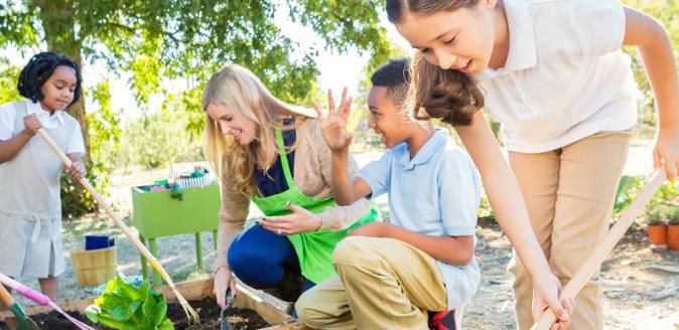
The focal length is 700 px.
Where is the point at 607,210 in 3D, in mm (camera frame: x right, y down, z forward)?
(812, 139, 2104)

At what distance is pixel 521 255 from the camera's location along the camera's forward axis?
1.99 meters

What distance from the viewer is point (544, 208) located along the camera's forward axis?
2.28m

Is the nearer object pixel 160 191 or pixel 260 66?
pixel 160 191

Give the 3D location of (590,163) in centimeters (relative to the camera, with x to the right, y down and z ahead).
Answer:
(76, 0, 210)

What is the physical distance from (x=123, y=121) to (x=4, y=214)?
5.32 metres

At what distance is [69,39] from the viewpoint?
263 inches

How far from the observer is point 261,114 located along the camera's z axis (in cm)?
268

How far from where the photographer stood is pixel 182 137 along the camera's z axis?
12594 millimetres

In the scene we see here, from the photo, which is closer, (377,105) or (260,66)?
(377,105)

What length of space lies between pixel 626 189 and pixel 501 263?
4.66 feet

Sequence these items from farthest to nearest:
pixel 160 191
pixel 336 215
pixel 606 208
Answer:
pixel 160 191 > pixel 336 215 > pixel 606 208

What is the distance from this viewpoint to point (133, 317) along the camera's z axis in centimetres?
247

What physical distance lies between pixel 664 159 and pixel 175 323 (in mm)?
1884

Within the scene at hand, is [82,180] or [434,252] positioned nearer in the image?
[434,252]

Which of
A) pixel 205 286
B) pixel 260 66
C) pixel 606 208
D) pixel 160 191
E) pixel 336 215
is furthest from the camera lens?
pixel 260 66

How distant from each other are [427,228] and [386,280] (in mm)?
324

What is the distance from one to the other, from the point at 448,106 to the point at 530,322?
0.81m

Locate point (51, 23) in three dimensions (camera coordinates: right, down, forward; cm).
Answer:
(-258, -127, 623)

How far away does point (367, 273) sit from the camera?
2.08 m

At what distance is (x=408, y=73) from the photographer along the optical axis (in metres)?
2.49

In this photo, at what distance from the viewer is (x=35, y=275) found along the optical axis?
3.49 m

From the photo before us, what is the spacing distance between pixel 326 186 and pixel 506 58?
3.29ft
